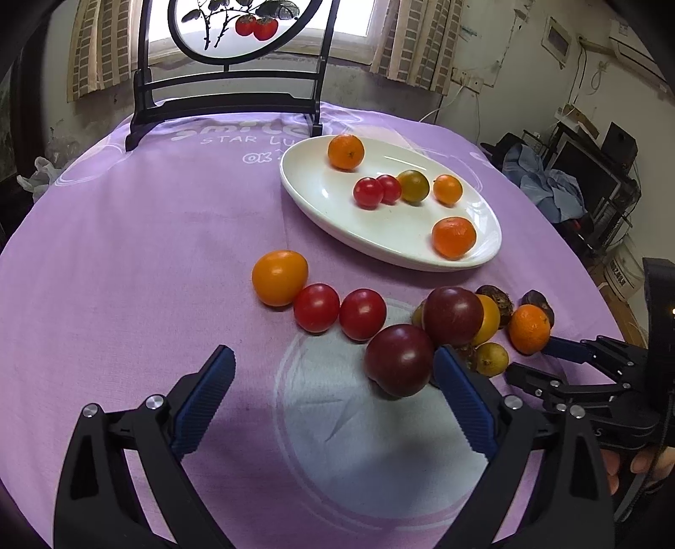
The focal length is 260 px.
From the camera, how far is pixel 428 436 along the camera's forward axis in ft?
0.42

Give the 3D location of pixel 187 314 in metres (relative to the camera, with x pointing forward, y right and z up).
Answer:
(0.154, -0.098, -0.024)

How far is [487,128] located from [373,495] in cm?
152.7

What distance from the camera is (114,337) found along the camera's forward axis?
127mm

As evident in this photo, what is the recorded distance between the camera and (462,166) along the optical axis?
0.42 meters

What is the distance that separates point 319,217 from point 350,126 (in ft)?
1.15

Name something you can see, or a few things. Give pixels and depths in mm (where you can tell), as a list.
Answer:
- round painted screen [239, 44]
- white oval plate [321, 199]: 255 mm
- mandarin [530, 328]: 165 mm
- orange tomato [279, 277]: 157 mm

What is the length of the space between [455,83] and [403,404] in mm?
1326

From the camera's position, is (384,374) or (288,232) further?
(288,232)

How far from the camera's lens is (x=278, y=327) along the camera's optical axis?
164 millimetres

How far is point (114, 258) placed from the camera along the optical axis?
165 millimetres

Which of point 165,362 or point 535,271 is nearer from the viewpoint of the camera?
point 165,362

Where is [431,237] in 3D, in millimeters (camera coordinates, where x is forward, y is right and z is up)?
(248, 99, 41)

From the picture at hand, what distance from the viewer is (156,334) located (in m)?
0.14

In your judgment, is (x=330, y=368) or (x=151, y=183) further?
(x=151, y=183)

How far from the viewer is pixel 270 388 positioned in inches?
5.37

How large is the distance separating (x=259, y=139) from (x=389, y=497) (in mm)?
429

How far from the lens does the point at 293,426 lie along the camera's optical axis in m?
0.12
